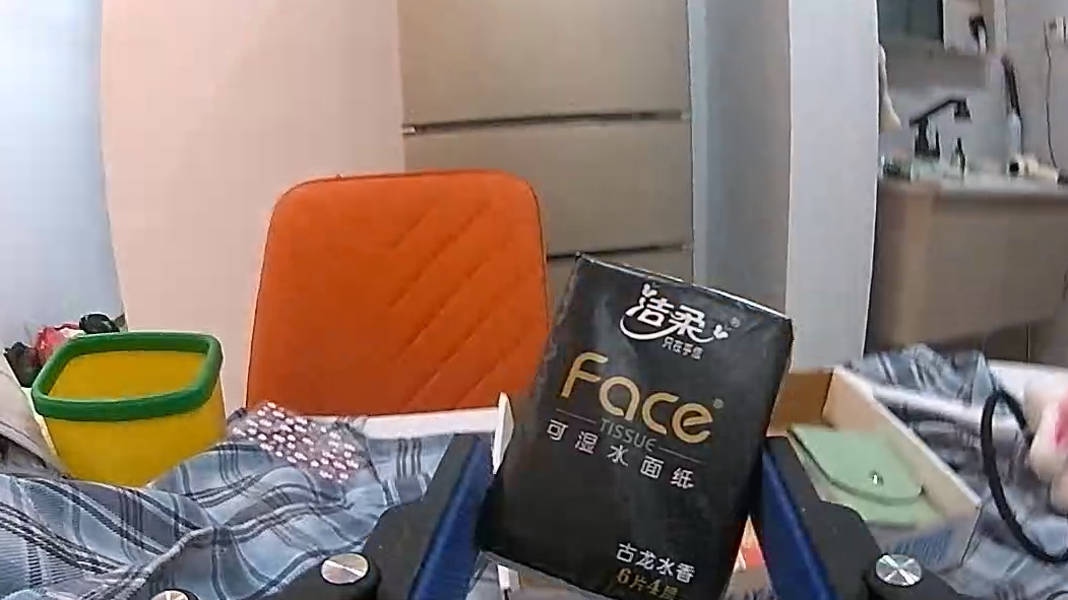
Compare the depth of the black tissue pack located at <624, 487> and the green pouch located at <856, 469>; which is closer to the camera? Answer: the black tissue pack
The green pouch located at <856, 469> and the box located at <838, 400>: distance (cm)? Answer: 11.4 centimeters
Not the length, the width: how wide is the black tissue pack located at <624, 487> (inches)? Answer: 1.7 inches
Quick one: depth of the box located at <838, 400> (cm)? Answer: 43.0 centimeters
